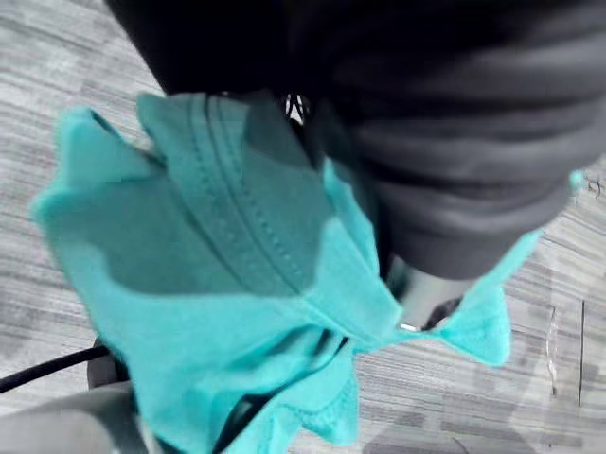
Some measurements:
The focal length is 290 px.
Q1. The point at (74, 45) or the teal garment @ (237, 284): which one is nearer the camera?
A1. Of the point at (74, 45) and the teal garment @ (237, 284), the one in front from the camera's view is the teal garment @ (237, 284).

